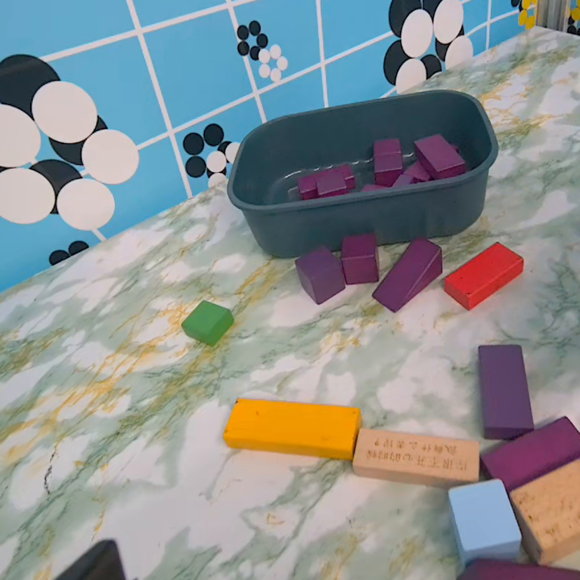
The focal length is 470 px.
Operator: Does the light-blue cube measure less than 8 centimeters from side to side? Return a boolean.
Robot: true
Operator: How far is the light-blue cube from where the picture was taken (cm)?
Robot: about 24.7 centimeters
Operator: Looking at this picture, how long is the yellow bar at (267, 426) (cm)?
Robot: about 9.0 centimeters
